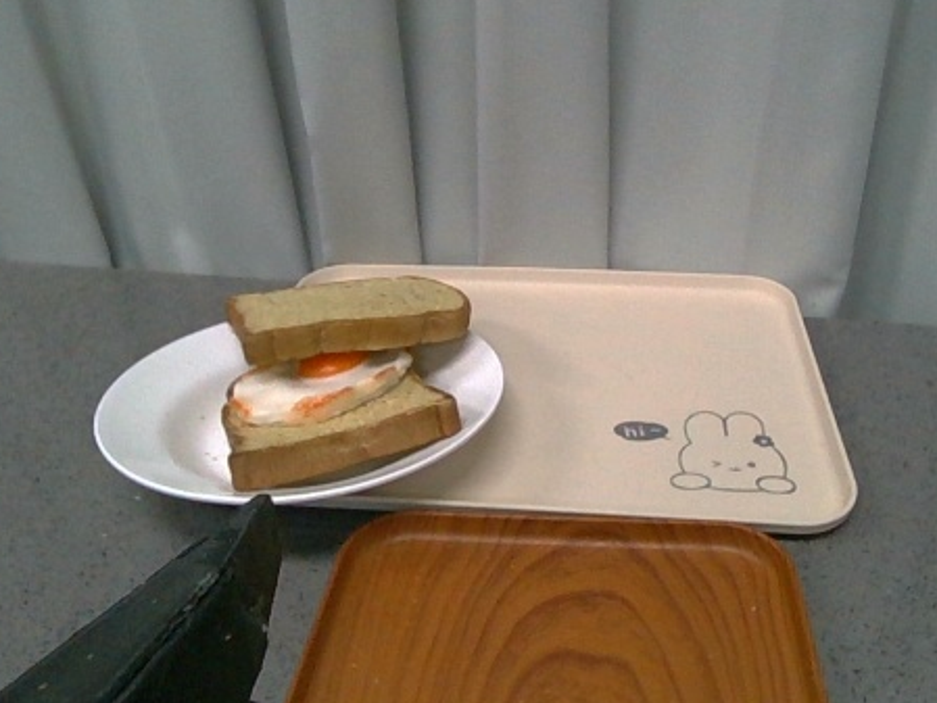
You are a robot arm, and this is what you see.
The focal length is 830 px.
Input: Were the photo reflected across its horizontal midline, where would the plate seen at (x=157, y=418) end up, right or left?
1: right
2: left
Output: 2
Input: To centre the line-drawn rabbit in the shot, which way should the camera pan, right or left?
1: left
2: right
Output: 2
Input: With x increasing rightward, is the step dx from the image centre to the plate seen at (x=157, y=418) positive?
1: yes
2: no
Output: 2
